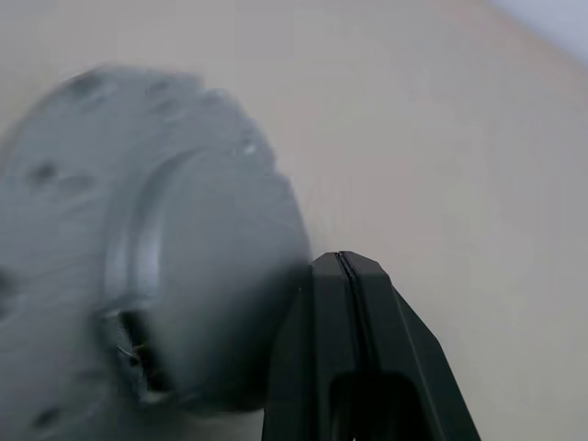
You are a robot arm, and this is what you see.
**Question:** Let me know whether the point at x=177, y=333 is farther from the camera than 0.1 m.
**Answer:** no

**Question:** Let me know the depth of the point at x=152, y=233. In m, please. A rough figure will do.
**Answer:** 0.07 m

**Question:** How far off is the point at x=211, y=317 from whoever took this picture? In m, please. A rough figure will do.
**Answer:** 0.07 m

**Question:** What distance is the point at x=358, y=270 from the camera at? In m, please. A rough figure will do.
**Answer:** 0.07 m

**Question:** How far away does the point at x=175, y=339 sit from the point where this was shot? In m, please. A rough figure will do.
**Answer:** 0.06 m

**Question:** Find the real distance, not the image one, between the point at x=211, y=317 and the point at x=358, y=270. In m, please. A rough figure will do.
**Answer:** 0.03 m

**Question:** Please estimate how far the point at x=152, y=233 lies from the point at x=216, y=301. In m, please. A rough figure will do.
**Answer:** 0.02 m

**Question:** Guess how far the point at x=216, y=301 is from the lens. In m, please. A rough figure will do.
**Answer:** 0.07 m

